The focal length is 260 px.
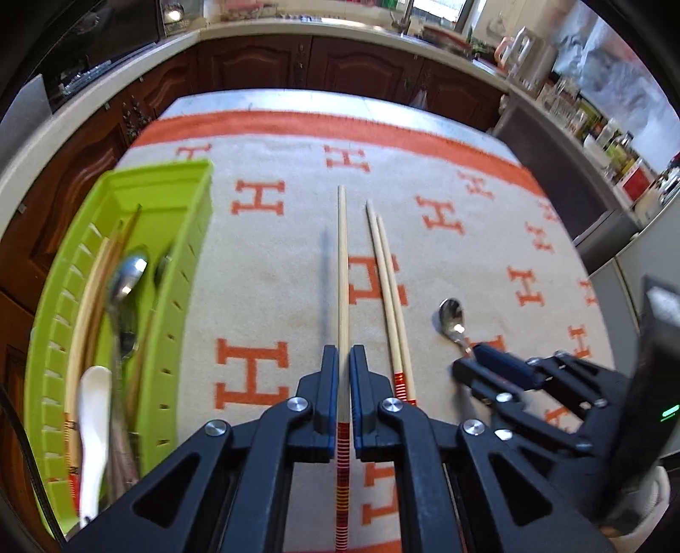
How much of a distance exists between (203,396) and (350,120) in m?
0.36

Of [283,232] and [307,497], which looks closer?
[307,497]

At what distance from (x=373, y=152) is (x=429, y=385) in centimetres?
25.3

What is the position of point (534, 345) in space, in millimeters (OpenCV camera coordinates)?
(186, 54, 193)

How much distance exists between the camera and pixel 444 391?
16.2 centimetres

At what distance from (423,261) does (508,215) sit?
178 millimetres

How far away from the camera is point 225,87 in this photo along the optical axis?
602mm

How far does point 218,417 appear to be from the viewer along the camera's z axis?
13.0cm

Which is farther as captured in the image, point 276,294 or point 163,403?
point 276,294

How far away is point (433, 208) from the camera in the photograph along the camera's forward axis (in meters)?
0.25

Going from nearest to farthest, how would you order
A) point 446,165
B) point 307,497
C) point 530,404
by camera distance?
point 307,497 < point 530,404 < point 446,165

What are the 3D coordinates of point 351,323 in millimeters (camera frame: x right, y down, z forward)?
(9, 23, 174)

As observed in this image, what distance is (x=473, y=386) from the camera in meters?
0.14

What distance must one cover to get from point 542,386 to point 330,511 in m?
0.16

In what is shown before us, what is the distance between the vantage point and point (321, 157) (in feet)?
0.83

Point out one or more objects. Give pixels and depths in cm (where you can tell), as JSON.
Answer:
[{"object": "lime green slotted basket", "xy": [186, 238], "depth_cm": 13.8}, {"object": "white spoon", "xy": [93, 408]}]

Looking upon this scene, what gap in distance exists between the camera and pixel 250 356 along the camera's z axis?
0.15 m

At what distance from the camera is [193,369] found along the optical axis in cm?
14.0
